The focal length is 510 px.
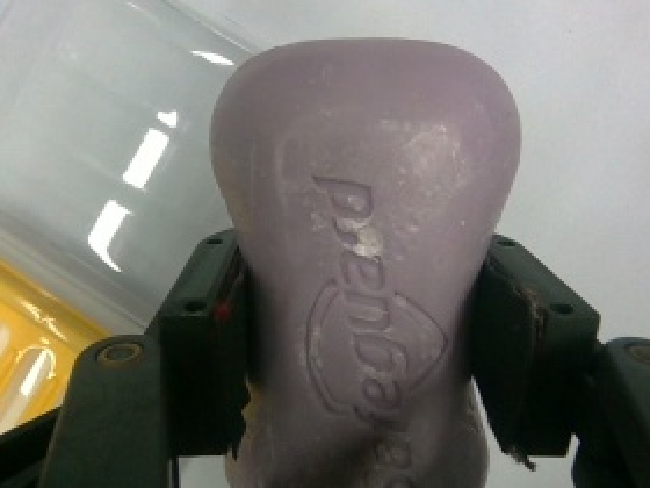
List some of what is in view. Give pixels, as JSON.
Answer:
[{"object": "clear lid", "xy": [47, 124]}]

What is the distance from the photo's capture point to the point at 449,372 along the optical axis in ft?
0.259

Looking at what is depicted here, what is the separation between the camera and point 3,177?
17.5 cm

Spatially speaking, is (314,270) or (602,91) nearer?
(314,270)

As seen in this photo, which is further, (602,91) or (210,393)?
(602,91)

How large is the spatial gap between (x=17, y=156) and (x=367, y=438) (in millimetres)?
163

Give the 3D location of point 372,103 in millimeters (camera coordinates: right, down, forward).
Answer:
(6, -19, 70)

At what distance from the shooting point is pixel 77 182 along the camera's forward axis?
0.175 metres

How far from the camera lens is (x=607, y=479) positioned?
0.215ft

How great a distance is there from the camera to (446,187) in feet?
0.235

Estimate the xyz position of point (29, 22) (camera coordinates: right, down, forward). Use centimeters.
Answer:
(-10.3, -7.7, 17.3)

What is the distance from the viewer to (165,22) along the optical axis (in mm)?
172

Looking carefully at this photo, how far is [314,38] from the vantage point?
170 millimetres

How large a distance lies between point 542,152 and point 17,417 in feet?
0.666

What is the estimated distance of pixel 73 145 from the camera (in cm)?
17.4

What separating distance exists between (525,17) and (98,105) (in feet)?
0.483

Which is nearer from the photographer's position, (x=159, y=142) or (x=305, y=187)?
(x=305, y=187)

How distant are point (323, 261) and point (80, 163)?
0.448 feet
